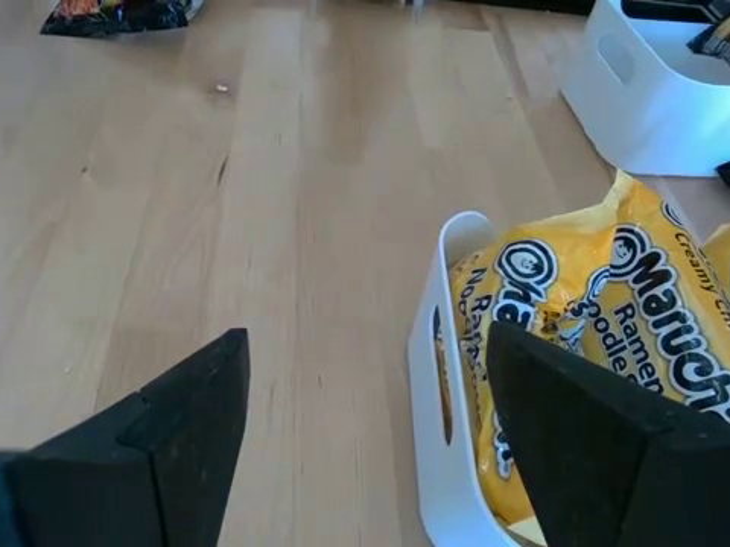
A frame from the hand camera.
Relative to the camera, is the spot at pixel (385,237) farther off than the spot at pixel (589,366)?
yes

Depth estimate for the spot at pixel (589,183), please. Measure in inches. No need to be exact. Tell me briefly.
Approximately 15 inches.

Which is further off, the spot at pixel (25,72) or the spot at pixel (315,523)? Tell me briefly.
I'd go with the spot at pixel (25,72).

Which is farther away in this picture, the spot at pixel (481,61) or the spot at pixel (627,91)? Tell me briefly.
The farther one is the spot at pixel (481,61).

Judging from the image, how far is the spot at pixel (589,366) from the spot at pixel (589,183)? Measure in inches. No need to be exact. Tell me briefly.
The distance is about 13 inches.

Estimate, in the real 3D scene, the distance from the spot at pixel (25,72) to the spot at pixel (481,61). Measure in inches. No need to be exact. Tell me briefly.
Approximately 15 inches.

